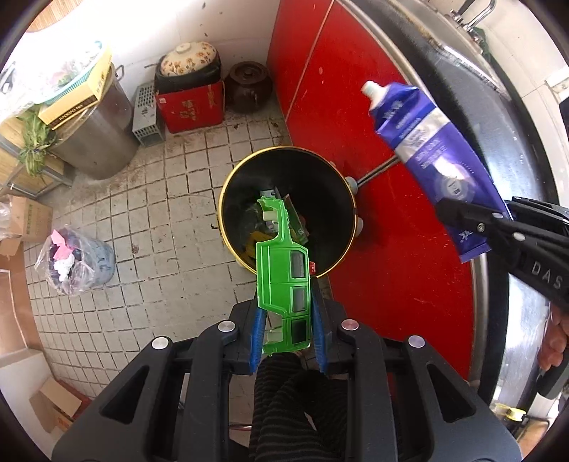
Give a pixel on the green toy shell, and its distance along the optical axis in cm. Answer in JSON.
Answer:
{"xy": [283, 277], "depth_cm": 9.7}

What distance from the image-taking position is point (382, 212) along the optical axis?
1.224ft

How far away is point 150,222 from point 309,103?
716mm

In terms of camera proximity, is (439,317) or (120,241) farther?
(120,241)

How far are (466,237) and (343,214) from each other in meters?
0.32

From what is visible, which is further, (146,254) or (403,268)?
(146,254)

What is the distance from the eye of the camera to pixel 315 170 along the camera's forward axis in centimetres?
40.5

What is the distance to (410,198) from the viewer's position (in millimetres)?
295

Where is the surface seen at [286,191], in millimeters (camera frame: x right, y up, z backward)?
(3, 98, -527)

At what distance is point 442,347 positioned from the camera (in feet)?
0.83

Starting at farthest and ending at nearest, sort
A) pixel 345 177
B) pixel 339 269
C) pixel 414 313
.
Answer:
pixel 339 269, pixel 345 177, pixel 414 313

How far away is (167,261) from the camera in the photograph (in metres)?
0.75

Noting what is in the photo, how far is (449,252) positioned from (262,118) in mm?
928

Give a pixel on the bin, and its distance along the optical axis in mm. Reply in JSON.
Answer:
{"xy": [329, 207], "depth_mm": 458}

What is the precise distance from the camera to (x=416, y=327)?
318 mm

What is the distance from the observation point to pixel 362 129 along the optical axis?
1.195 feet

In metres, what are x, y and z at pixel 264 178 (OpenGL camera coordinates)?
(-0.044, 0.111, -0.453)

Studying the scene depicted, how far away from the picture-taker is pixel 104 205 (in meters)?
0.72

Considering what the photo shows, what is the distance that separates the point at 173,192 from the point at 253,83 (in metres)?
0.54
